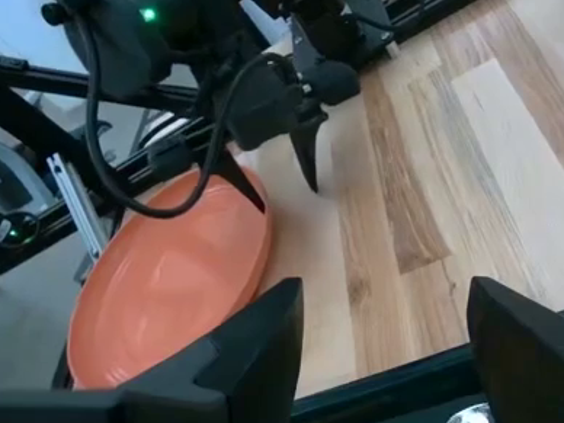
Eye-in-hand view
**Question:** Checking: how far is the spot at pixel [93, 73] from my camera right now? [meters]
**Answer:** 0.318 meters

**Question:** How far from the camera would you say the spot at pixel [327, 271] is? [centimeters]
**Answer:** 38.3 centimeters

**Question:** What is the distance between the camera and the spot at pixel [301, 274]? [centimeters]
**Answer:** 39.9 centimeters

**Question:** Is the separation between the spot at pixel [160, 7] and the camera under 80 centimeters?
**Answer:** yes

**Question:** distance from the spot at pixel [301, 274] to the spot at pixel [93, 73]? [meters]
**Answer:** 0.211 meters

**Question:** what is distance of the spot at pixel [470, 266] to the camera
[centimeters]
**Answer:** 30.4 centimeters

